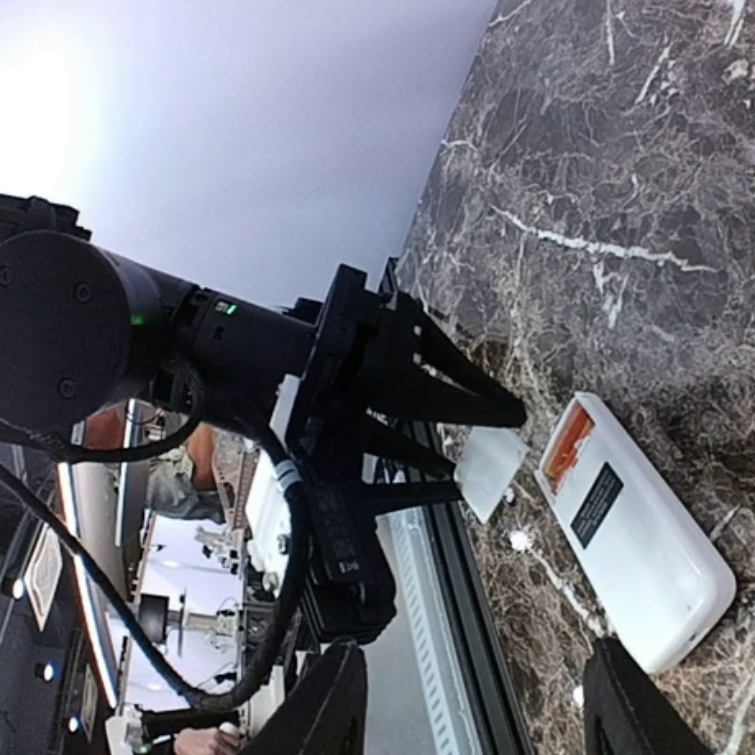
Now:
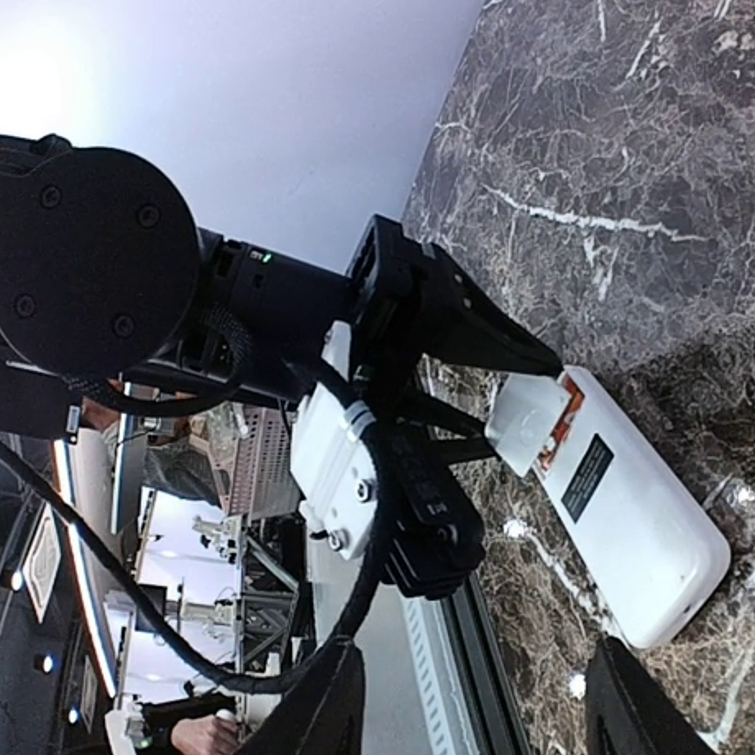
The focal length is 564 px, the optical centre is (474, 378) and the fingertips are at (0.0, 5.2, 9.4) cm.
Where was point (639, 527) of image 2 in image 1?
[647, 556]
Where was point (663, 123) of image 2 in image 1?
[673, 151]
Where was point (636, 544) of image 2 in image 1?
[643, 572]
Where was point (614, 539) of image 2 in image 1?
[623, 567]
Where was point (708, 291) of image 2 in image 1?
[718, 322]
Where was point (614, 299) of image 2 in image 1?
[624, 327]
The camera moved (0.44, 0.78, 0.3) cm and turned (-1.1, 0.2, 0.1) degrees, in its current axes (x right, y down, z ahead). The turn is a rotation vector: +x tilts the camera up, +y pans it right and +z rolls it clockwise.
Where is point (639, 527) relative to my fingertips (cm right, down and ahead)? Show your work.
In image 1: (647, 556)
Lens distortion: too large to triangulate
Depth by eye ≈ 19.5 cm
Right of the camera ≈ 6.0 cm
Down from the camera ≈ 5.4 cm
From the fingertips = (right, down, depth) − fingertips = (6.0, 5.4, 19.5) − (0.0, 5.2, 9.4) = (6.0, 0.2, 10.1) cm
Would the fingertips close on that exact spot? no
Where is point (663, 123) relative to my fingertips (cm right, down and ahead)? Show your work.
In image 1: (673, 151)
Lens distortion: too large to triangulate
Depth by eye ≈ 24.6 cm
Right of the camera ≈ 9.2 cm
Down from the camera ≈ -12.5 cm
From the fingertips = (right, down, depth) − fingertips = (9.2, -12.5, 24.6) − (0.0, 5.2, 9.4) = (9.2, -17.7, 15.2) cm
Would the fingertips close on that exact spot? no
